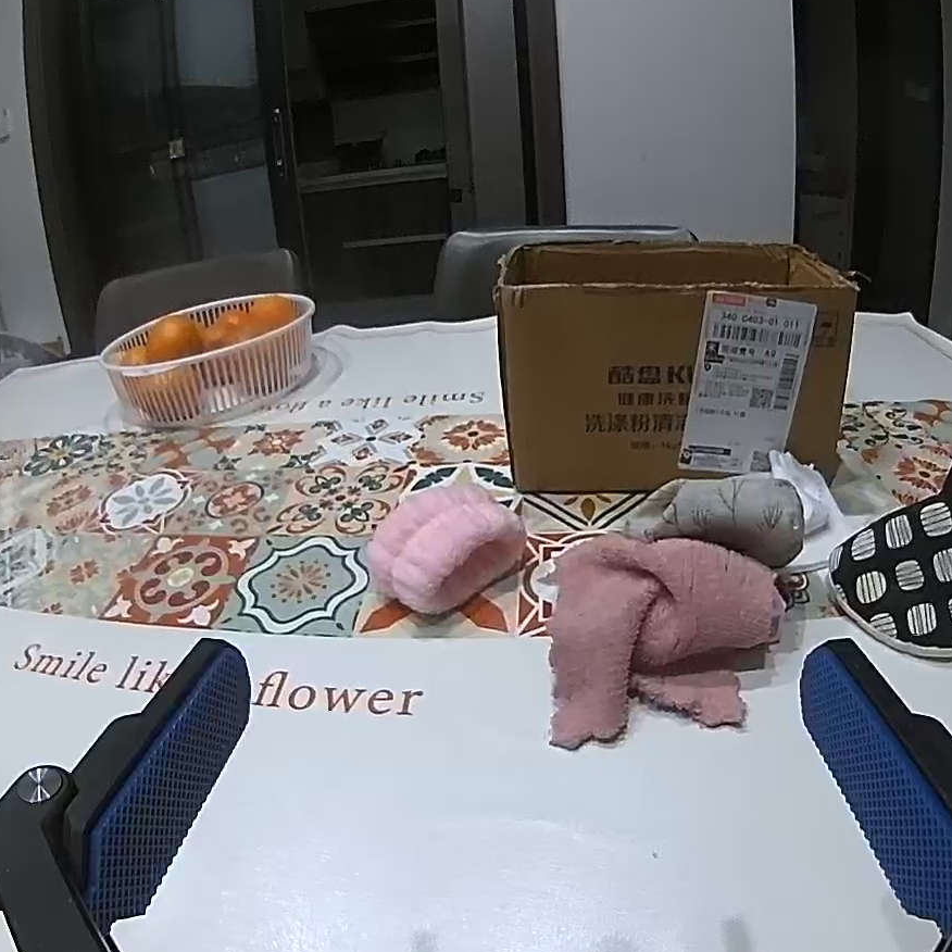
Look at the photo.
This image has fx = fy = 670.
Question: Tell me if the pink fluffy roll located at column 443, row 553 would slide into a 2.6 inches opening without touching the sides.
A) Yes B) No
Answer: B

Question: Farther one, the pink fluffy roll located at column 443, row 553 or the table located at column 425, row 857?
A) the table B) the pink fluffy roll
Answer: B

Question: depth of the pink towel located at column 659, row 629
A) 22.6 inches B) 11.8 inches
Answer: B

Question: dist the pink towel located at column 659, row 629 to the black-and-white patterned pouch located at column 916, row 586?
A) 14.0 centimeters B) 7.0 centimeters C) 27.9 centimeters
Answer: A

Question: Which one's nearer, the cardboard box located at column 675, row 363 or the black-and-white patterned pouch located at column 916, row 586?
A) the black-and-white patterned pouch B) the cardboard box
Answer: A

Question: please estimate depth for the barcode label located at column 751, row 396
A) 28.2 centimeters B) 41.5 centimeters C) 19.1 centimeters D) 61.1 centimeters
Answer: B

